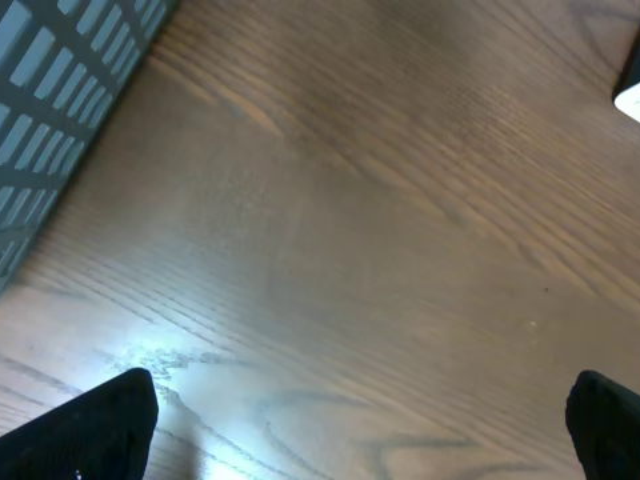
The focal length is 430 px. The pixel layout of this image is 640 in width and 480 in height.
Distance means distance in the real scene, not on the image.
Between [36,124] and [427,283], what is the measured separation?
0.313m

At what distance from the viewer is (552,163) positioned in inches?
15.98

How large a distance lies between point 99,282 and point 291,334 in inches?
6.16

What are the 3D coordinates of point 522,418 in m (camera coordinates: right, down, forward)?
(0.199, 0.176, 0.407)

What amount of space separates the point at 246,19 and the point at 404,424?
0.379 metres

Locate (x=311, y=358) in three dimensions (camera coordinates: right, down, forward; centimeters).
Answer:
(-0.7, 10.2, 37.7)

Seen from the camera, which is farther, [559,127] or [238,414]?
[559,127]

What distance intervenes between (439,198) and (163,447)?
31.6 cm

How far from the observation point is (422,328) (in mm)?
391

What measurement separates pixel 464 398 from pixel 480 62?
317 millimetres

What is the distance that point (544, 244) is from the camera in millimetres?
407

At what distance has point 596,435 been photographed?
0.079m

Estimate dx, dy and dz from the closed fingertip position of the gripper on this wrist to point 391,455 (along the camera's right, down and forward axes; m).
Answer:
(0.058, 0.163, 0.295)

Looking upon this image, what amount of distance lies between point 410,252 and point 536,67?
22.1 cm

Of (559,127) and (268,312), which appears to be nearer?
(268,312)

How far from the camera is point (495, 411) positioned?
40.3 centimetres

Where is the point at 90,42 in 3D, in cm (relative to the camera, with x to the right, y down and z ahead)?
(-14.4, -12.5, 28.6)

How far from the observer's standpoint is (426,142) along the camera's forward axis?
38.8 centimetres

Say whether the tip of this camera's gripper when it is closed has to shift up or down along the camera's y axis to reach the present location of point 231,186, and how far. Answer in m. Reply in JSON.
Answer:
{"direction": "up", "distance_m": 0.078}

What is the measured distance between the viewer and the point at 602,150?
1.357 ft

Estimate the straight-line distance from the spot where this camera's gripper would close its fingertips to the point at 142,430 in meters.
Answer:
0.046

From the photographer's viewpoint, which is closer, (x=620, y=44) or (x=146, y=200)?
(x=146, y=200)

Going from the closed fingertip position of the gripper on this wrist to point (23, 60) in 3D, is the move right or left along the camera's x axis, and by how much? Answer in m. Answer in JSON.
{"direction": "left", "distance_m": 0.165}

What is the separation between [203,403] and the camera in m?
0.366

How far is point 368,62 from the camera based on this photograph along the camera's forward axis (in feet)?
1.241
